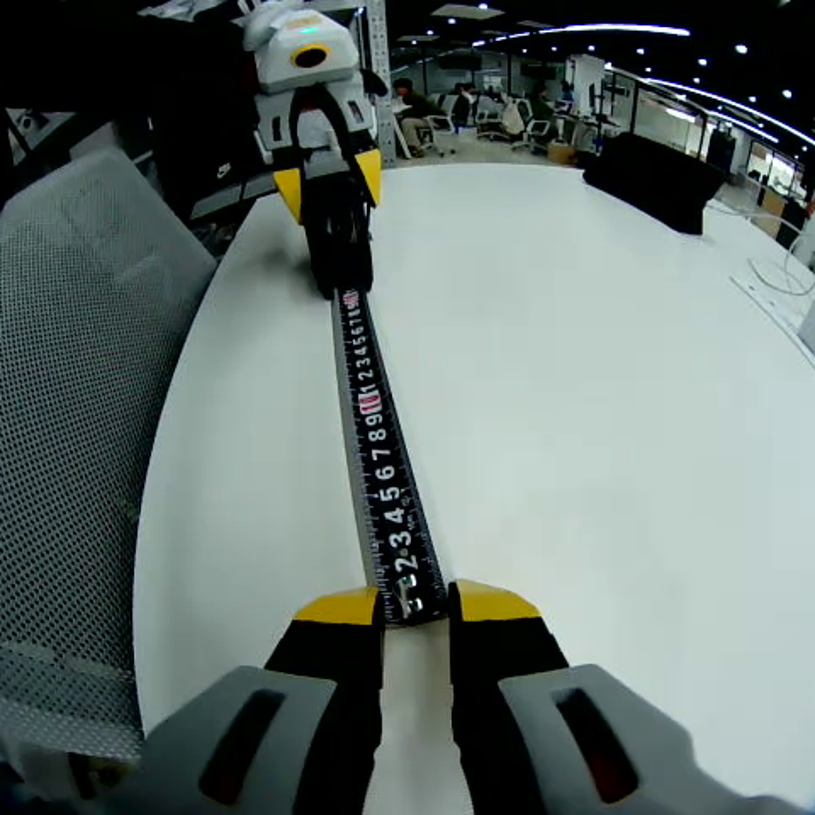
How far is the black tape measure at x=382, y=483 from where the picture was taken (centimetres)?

Its depth is about 14.8 cm.

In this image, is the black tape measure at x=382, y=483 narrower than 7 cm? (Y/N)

Y.

